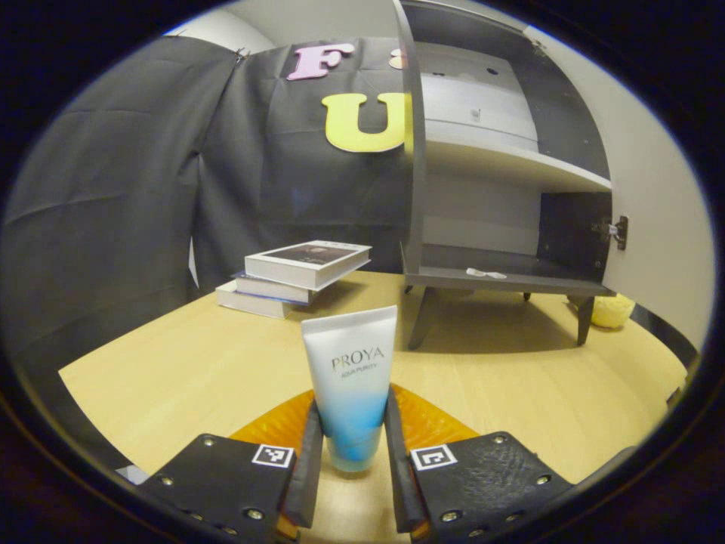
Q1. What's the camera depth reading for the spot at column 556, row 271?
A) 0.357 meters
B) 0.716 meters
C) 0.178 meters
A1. A) 0.357 meters

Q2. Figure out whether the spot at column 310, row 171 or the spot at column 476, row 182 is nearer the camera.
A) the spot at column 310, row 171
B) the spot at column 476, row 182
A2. B) the spot at column 476, row 182

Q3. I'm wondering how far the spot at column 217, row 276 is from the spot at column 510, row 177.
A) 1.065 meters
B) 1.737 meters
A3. A) 1.065 meters

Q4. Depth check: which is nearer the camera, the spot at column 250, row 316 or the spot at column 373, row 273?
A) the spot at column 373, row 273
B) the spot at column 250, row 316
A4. B) the spot at column 250, row 316

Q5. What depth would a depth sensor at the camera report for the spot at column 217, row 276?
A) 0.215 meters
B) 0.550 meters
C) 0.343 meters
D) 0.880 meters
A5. D) 0.880 meters

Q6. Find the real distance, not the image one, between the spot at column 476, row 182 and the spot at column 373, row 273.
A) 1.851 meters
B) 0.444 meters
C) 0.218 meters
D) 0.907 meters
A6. B) 0.444 meters

